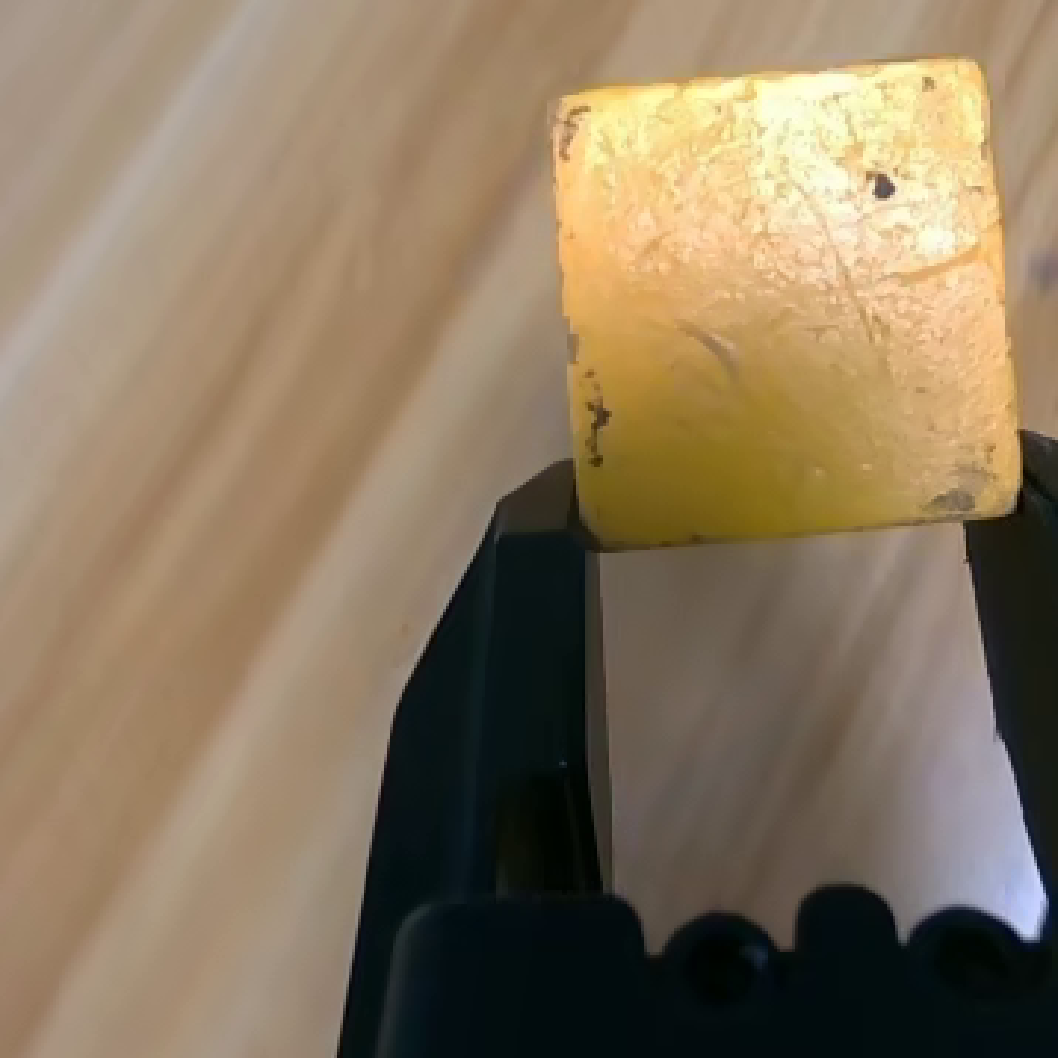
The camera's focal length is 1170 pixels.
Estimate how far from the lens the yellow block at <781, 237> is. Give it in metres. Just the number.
0.097
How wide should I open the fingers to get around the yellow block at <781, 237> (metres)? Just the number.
0.036
